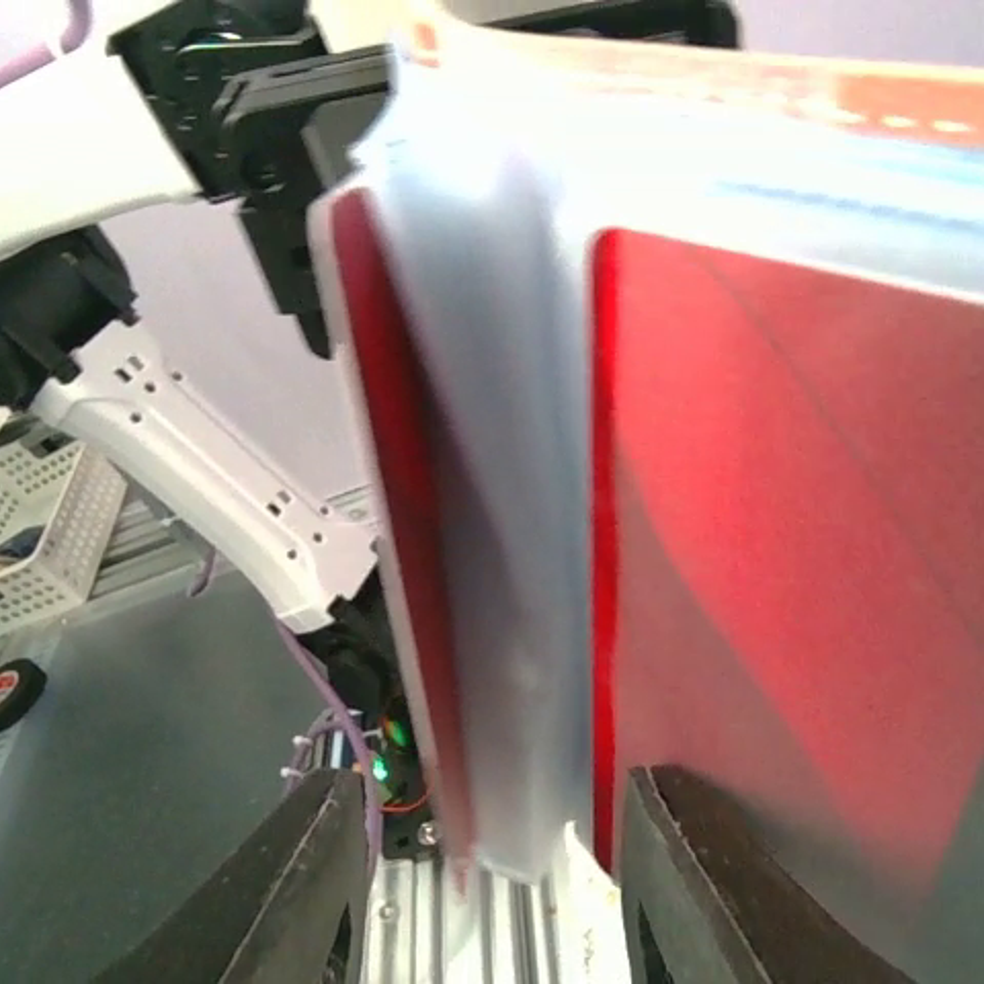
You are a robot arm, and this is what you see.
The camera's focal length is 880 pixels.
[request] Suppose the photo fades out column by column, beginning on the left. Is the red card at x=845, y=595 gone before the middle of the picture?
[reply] no
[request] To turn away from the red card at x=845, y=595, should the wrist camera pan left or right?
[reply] left
